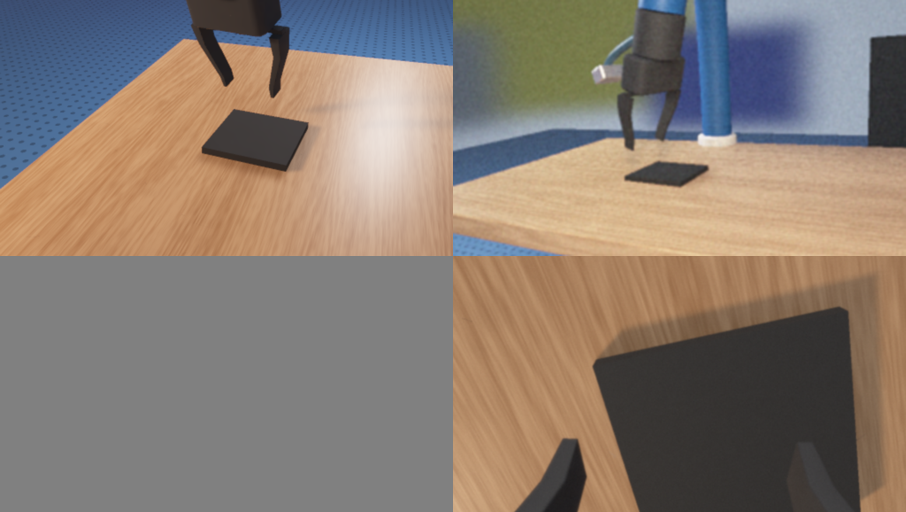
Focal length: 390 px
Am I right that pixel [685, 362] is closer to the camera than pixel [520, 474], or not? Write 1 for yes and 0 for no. 1
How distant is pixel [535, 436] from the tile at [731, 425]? Estimated: 9.0 cm.
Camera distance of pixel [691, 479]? 18.1 cm, roughly.
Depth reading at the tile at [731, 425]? 17.1 cm from the camera.
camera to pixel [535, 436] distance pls Around 18.1 cm.
